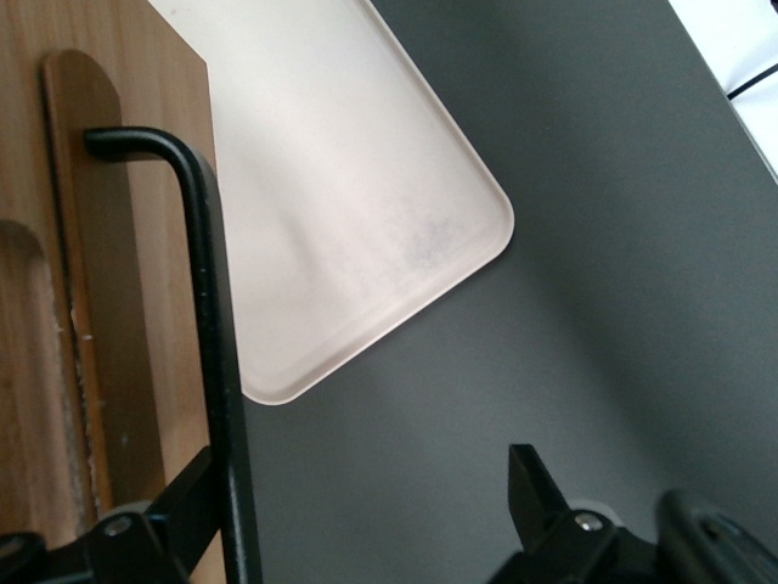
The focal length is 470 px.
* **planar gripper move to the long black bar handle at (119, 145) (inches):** 2.8 left, 3.9 up
